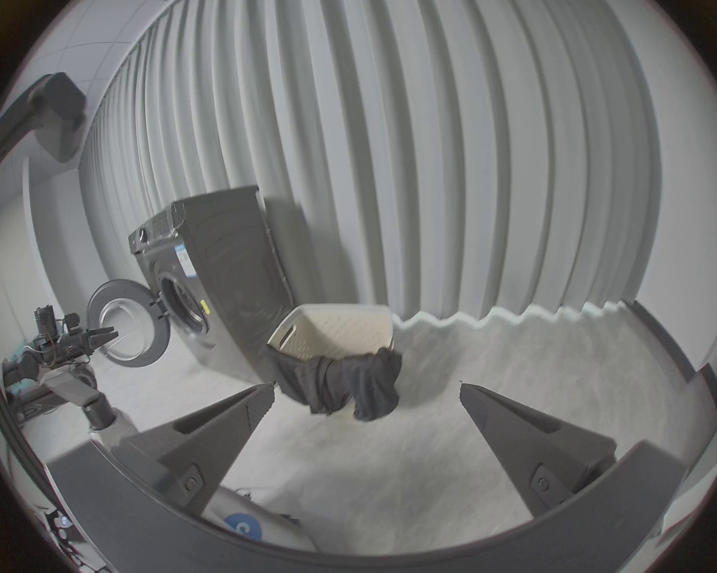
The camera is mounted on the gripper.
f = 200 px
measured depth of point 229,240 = 66.7 centimetres
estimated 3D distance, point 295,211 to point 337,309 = 60.7 centimetres
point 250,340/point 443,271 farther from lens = point 443,271
